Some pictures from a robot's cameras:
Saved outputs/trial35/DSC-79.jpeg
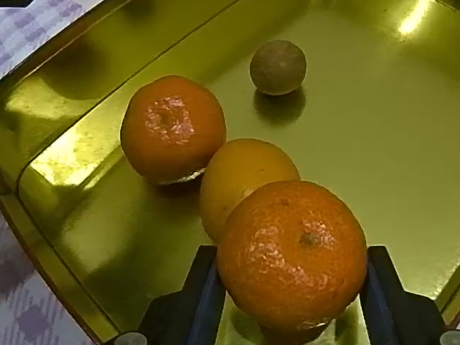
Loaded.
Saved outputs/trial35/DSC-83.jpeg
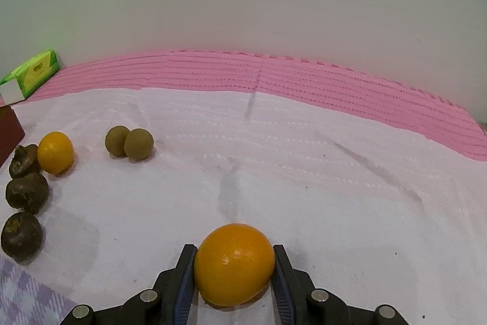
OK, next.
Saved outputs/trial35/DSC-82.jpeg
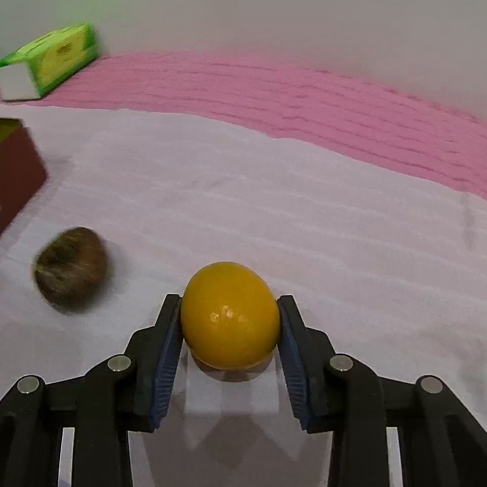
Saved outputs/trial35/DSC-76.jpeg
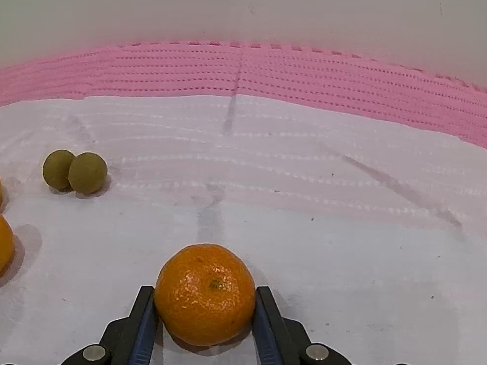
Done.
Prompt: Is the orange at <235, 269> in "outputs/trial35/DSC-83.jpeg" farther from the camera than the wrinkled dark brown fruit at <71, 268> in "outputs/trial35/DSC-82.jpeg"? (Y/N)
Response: N

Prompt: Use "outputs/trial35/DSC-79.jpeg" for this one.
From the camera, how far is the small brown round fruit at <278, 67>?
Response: 0.188 m

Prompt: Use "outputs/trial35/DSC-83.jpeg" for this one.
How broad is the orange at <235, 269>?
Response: 0.037 m

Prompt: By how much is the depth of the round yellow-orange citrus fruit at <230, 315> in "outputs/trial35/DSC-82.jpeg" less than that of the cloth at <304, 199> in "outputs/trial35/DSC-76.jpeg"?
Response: 0.068 m

